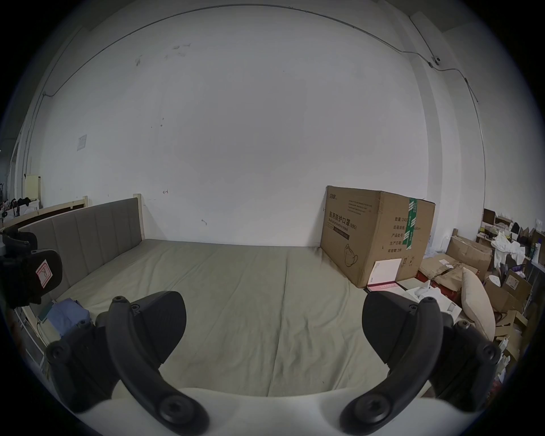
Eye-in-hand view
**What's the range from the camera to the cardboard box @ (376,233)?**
0.647 m

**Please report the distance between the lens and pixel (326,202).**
1.212 m

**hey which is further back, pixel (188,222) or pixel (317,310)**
Pixel (188,222)

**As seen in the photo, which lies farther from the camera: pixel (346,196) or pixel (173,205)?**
Pixel (173,205)

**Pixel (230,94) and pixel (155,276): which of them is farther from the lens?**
Pixel (230,94)

